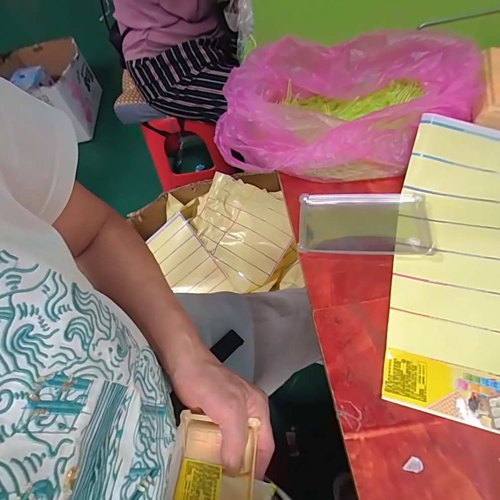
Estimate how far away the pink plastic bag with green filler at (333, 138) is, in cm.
40.5
